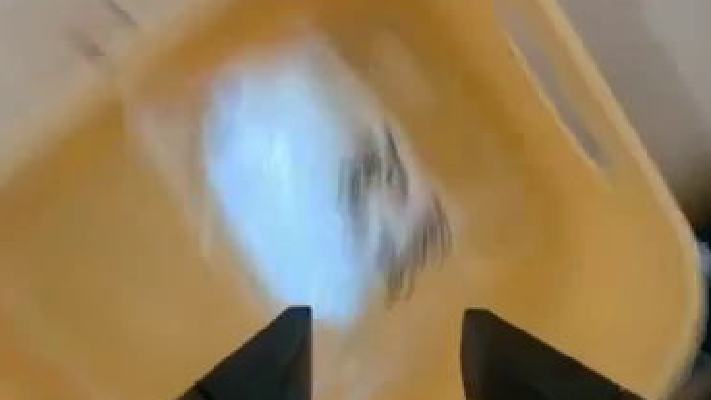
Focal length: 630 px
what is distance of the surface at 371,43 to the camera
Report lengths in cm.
20.3 cm
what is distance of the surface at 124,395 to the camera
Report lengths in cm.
22.1 cm
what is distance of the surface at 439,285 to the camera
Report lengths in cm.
21.9 cm
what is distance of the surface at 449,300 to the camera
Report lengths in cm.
21.8 cm
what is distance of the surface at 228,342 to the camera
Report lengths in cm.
21.9 cm
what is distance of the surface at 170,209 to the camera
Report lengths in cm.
21.2 cm
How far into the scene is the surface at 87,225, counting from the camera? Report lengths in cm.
21.2 cm
